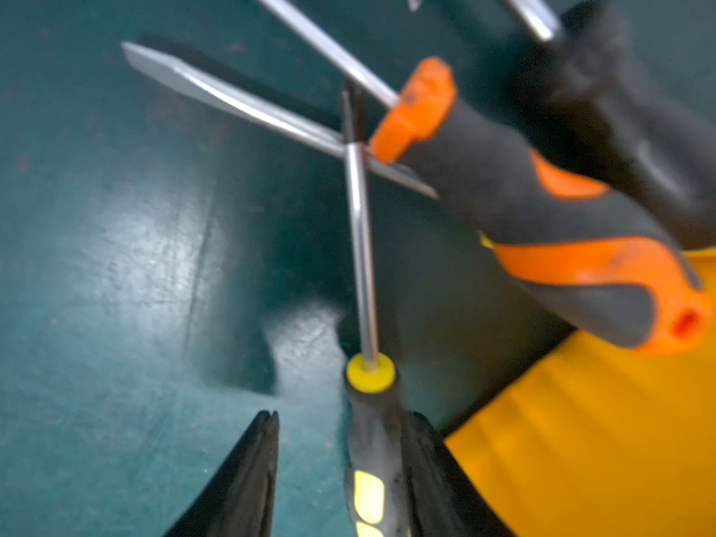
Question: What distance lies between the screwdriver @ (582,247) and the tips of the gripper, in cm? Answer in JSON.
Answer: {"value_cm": 8.0}

